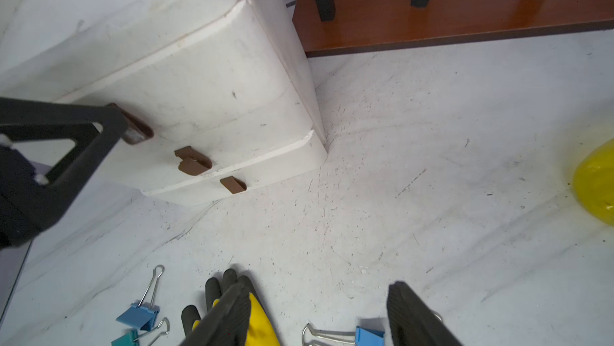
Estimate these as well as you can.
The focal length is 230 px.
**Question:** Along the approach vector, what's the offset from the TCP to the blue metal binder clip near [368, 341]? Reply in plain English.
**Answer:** Depth-wise, along the approach, the blue metal binder clip near [368, 341] lies in front of the fingers by 3.1 inches.

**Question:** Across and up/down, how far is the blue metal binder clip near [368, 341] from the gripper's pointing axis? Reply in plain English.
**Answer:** Aligning the claw with the blue metal binder clip near [368, 341] in gripper coordinates takes 2.2 inches right and 7.1 inches down.

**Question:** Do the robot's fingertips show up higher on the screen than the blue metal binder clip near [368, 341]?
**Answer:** Yes.

